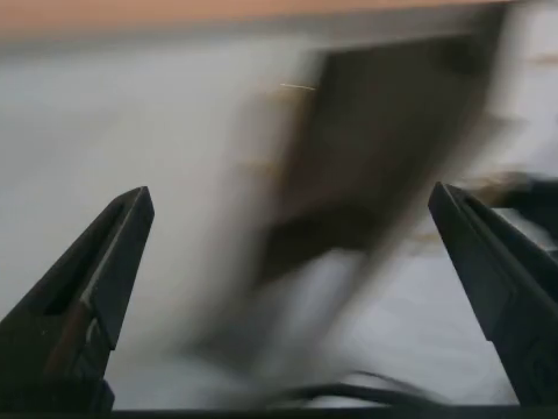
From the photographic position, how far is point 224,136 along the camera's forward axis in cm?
33.5

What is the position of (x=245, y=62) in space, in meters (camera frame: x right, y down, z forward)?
(-0.025, -0.110, 0.283)

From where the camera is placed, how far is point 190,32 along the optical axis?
23.5 centimetres

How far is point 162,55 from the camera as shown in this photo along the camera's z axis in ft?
0.776

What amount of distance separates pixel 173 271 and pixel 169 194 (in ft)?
0.514

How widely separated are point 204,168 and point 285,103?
0.315 feet

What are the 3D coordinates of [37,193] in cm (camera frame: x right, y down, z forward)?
(-16.9, -1.1, 25.7)

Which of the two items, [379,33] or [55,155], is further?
[379,33]

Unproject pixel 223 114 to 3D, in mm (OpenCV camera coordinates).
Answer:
(-46, -78, 313)

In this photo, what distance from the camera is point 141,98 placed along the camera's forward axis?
25.1 centimetres

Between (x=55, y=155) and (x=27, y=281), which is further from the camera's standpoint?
(x=27, y=281)

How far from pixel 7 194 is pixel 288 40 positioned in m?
0.227

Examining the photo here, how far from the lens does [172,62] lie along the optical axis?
244mm

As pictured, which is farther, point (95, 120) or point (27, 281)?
point (27, 281)

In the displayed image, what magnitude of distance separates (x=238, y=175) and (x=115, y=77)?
18.4cm

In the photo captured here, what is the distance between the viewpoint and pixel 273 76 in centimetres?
31.3

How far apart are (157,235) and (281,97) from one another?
0.615 feet

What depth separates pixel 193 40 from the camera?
24.1cm

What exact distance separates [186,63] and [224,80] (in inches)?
1.52

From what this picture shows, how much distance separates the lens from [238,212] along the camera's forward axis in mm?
459

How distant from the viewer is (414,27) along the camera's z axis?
393 millimetres
